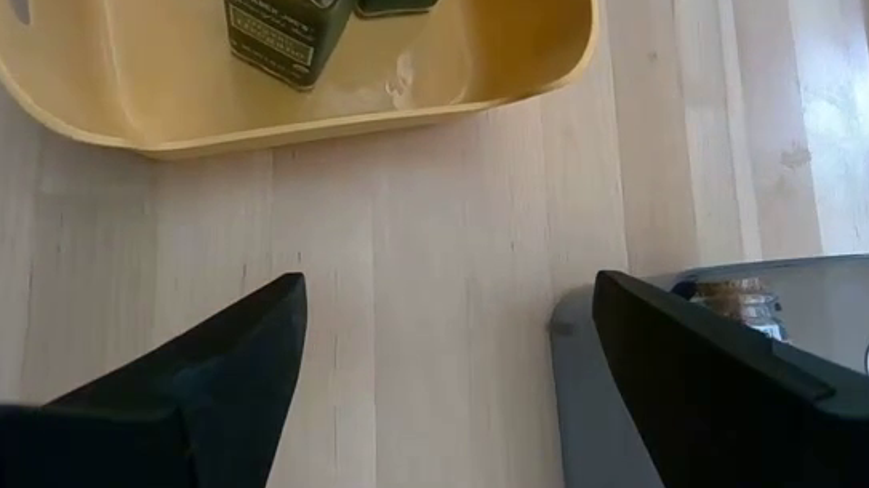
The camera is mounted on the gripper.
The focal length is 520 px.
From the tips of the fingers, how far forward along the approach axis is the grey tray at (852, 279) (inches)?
3.9 in along the approach axis.
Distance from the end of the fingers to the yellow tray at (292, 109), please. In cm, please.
15.9 cm, roughly.
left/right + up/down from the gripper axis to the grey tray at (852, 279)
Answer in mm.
Move 181 mm to the right and 49 mm down.
